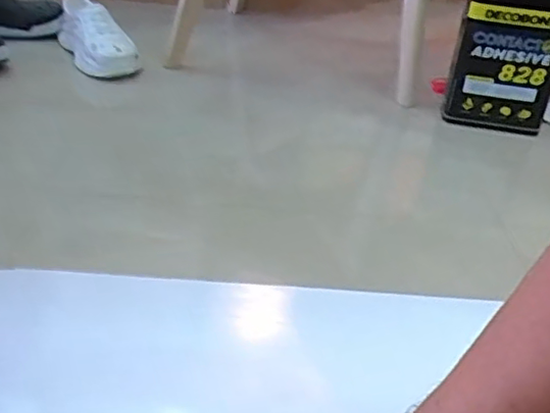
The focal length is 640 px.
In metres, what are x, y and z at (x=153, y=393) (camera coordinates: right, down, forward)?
(-0.127, 0.196, 0.672)

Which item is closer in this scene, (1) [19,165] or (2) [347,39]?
(1) [19,165]

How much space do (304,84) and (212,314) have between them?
2.329 ft

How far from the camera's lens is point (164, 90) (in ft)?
3.889

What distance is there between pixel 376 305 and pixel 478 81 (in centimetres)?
54.9

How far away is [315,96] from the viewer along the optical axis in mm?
1223

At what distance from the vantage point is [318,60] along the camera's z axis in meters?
1.336

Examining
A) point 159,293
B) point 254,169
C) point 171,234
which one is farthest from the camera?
point 171,234

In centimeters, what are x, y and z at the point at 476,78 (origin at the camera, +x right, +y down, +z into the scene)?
(33.3, -21.3, 105.7)

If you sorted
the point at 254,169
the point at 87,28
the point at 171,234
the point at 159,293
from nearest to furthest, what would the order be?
the point at 159,293
the point at 87,28
the point at 254,169
the point at 171,234

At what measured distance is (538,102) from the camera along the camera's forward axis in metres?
1.041

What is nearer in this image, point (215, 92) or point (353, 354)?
point (353, 354)

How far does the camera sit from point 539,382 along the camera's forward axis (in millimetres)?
279

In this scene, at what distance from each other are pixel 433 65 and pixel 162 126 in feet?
2.305

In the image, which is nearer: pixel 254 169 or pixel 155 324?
pixel 155 324

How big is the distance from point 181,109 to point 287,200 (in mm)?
292

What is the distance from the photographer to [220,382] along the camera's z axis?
2.183ft

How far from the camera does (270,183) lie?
1.299 metres

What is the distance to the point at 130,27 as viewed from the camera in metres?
1.475

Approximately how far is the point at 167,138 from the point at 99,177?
193 mm

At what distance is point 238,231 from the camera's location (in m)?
1.370

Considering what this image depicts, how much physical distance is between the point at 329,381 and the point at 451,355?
0.437ft

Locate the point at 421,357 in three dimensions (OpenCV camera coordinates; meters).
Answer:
(0.155, 0.160, 0.678)
